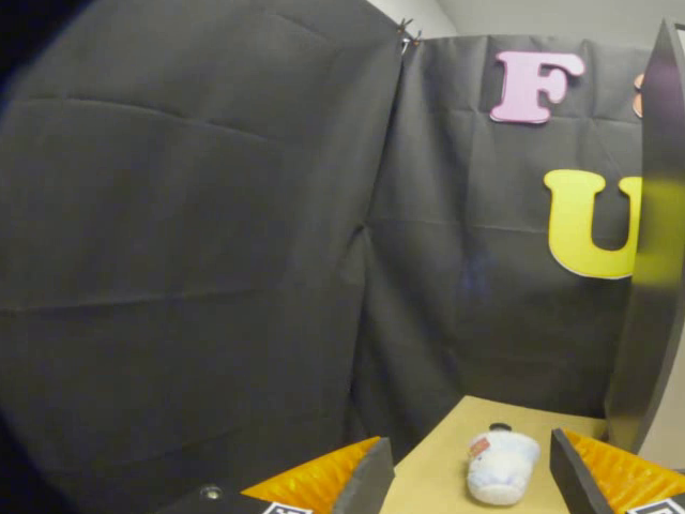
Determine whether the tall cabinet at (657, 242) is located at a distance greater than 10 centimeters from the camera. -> yes
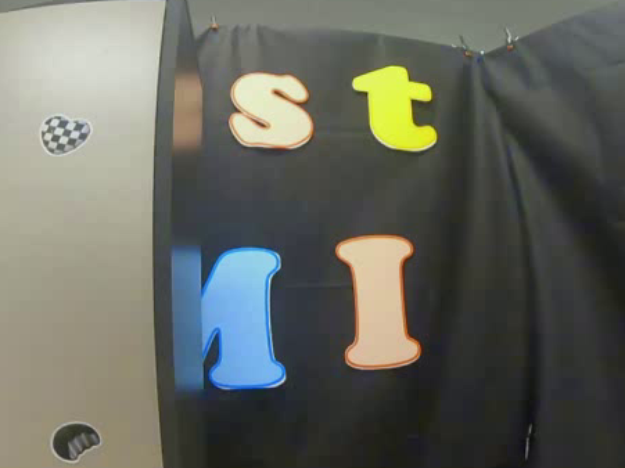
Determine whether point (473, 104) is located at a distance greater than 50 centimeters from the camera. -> yes
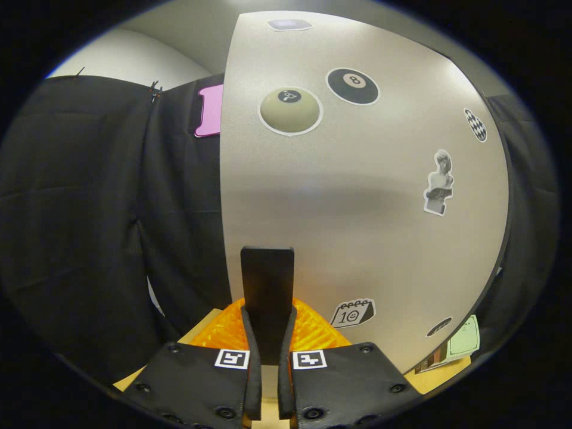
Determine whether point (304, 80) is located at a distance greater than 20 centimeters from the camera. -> no
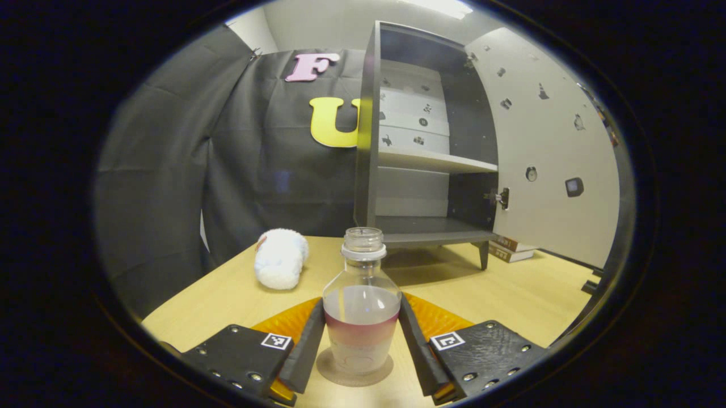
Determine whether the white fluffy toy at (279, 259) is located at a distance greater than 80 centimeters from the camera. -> no
